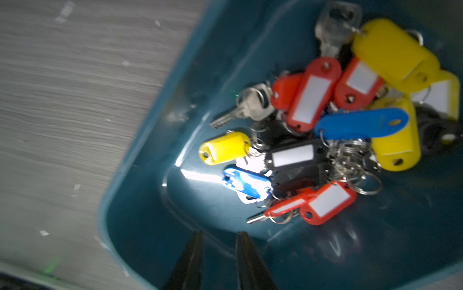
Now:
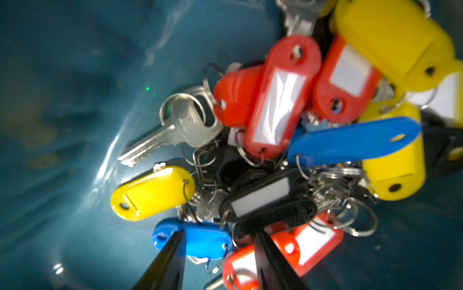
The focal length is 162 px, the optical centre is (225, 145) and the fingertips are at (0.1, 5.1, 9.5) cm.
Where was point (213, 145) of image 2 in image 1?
[266, 121]
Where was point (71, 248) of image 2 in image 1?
[171, 178]
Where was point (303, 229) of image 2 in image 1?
[324, 190]
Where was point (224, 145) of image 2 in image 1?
[273, 120]
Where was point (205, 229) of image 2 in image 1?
[255, 175]
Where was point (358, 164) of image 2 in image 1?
[370, 143]
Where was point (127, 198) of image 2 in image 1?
[208, 150]
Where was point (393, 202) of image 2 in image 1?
[398, 174]
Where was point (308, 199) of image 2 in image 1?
[328, 164]
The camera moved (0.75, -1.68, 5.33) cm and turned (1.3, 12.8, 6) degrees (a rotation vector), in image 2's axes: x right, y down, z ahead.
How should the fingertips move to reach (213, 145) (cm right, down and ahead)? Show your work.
In image 1: (266, 121)
Lens distortion: small, but non-square pixels can throw off triangulation
Depth by eye ≈ 8.5 cm
Right of the camera = (x - centre x) × depth / focal length = (213 - 225) × 8.5 / 162 = -0.6 cm
Down from the camera = (y - centre y) × depth / focal length = (145 - 145) × 8.5 / 162 = 0.0 cm
From the fingertips = (right, down, depth) - fingertips = (-0.6, 0.0, 8.5) - (0.1, 5.1, 9.5) = (-0.7, -5.1, -1.0) cm
If I closed now, would that point be between the fingertips? no
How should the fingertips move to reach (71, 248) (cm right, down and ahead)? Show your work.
In image 1: (171, 178)
Lens distortion: small
Corrected for the turn = (171, 178) rotated by (-1.3, -12.8, -6) degrees = (131, 194)
Parallax in x = 131 - 71 = 60 px
Pixels from centre = 131 - 225 = -94 px
Depth = (focal length × move right - pixels from centre × move ahead) / parallax = (162 × 0.75 - (-94) × 5.33) / 60 = (121.5 - (-501.02)) / 60 = 622.52 / 60 = 10.4 cm
Right of the camera ≈ -9.8 cm
Down from the camera ≈ 6.2 cm
From the fingertips = (right, down, depth) - fingertips = (-9.8, 6.2, 10.4) - (0.1, 5.1, 9.5) = (-9.9, 1.1, 0.9) cm
If I closed now, would that point be between the fingertips? no
